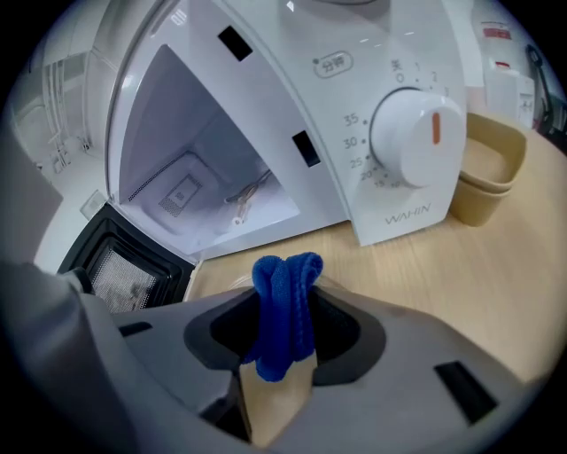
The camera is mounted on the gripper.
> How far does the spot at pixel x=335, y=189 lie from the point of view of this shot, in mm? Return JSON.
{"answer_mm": 105}
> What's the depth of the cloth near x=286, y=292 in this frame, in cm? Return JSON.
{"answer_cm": 8.9}
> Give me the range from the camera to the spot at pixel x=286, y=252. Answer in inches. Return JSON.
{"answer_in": 6.9}
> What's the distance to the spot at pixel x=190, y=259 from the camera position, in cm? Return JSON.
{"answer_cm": 26.3}
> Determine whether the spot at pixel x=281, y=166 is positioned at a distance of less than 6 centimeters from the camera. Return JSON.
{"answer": false}
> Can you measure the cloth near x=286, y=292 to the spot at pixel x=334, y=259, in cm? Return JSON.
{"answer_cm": 6.7}
